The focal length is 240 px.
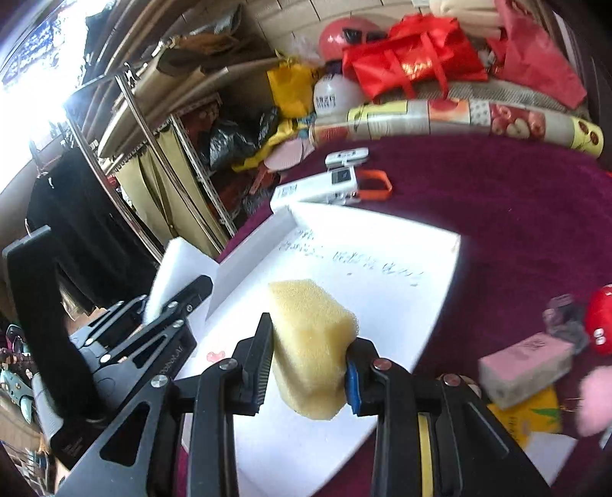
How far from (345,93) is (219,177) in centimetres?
67.9

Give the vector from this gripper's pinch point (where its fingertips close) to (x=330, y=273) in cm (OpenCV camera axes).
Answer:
(3.1, -1.9, 14.5)

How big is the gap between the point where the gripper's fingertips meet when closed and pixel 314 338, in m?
0.050

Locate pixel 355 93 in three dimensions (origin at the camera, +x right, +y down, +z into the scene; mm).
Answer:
(174, -551, 633)

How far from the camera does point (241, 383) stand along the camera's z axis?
0.072 meters

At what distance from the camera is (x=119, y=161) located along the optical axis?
1139 mm

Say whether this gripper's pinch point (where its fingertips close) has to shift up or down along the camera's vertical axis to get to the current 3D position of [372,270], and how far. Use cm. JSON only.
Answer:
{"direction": "up", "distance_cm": 2.3}

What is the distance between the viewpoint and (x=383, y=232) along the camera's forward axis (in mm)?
254

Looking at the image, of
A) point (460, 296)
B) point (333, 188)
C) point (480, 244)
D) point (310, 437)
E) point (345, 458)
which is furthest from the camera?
point (333, 188)

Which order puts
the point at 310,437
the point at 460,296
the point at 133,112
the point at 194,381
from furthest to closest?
1. the point at 133,112
2. the point at 460,296
3. the point at 310,437
4. the point at 194,381

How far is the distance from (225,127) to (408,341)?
38.84 inches

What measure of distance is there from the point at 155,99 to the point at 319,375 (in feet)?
3.118

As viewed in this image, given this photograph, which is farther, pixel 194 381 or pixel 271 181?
pixel 271 181

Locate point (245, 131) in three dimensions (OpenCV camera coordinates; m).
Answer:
(-0.234, -0.513, 0.836)

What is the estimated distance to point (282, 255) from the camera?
1.078 ft

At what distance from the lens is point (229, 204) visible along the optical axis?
3.551ft

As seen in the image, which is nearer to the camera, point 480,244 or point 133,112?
point 480,244

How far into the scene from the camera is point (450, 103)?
38.4 cm

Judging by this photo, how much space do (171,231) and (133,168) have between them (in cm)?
49.1

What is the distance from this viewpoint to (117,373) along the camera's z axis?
0.084 meters

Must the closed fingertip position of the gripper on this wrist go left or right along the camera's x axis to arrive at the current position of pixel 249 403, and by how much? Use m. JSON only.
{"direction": "left", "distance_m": 0.018}

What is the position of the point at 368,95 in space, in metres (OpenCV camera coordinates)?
(0.189, -0.474, 0.547)

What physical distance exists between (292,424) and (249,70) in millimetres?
1034

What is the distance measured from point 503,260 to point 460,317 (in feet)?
0.312

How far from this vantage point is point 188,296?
0.158 meters

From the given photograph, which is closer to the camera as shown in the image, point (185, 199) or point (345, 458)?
point (345, 458)

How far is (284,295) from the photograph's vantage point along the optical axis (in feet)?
0.344
